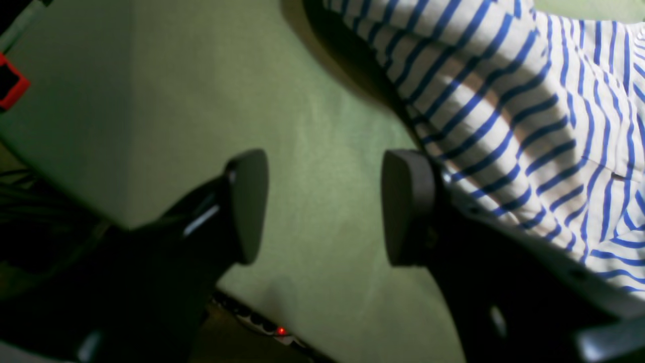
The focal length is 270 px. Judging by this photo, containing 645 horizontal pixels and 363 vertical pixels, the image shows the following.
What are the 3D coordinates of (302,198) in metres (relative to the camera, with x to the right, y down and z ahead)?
(-0.020, 0.011, 0.212)

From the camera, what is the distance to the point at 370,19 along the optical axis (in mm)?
221

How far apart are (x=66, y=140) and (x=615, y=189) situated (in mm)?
445

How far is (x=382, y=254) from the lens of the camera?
0.21 m

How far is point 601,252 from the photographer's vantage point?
225 millimetres

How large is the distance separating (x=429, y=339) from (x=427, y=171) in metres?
0.17

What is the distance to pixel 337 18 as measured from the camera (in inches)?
9.90

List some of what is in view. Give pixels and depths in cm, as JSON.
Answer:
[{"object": "t-shirt", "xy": [529, 126], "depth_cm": 21.4}]

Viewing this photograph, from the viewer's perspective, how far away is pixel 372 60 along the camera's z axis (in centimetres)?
24.6

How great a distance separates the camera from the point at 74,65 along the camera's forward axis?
21.3cm

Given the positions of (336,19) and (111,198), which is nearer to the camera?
(111,198)

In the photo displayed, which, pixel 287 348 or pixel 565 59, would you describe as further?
pixel 565 59

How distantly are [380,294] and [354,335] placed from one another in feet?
0.11

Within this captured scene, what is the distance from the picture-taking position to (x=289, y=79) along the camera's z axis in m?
0.23

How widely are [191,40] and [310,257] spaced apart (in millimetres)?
204

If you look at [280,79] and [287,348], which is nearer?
[287,348]

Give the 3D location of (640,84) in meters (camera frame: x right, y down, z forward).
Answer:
(0.313, -0.100, 0.266)

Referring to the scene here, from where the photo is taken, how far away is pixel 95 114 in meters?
0.21
